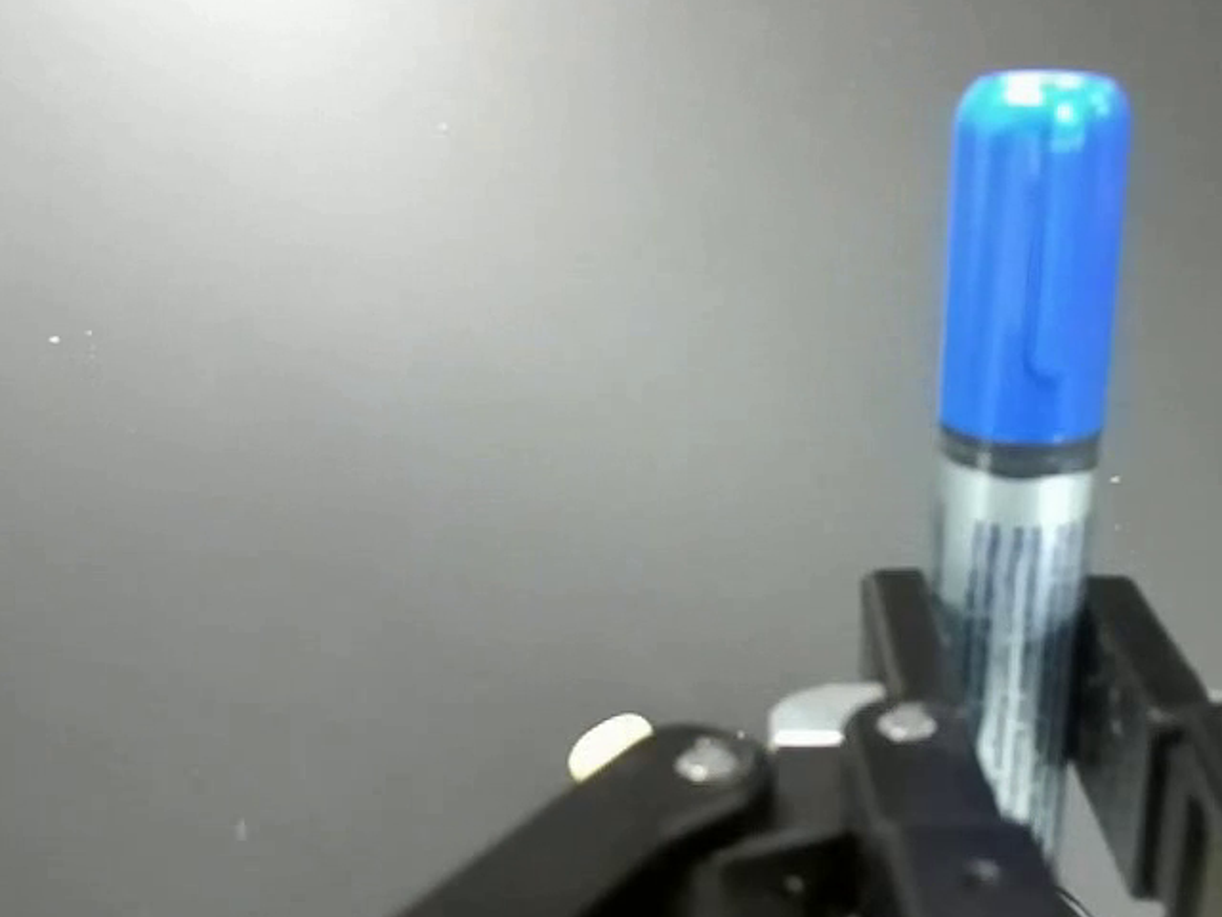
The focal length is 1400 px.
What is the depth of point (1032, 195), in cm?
14.1
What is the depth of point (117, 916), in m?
0.29
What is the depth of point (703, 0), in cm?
35.7
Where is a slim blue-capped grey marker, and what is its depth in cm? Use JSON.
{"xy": [1041, 125], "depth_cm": 13.9}
